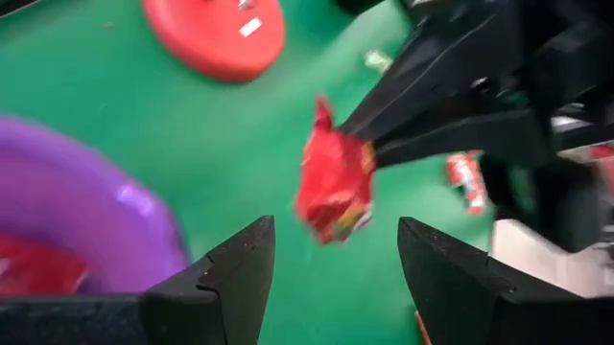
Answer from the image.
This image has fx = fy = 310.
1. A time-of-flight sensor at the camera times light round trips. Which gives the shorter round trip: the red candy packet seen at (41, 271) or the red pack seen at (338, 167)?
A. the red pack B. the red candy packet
A
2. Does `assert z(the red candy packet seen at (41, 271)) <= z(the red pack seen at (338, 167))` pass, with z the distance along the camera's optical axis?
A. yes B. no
B
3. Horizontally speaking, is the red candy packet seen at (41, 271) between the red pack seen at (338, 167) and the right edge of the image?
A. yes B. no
B
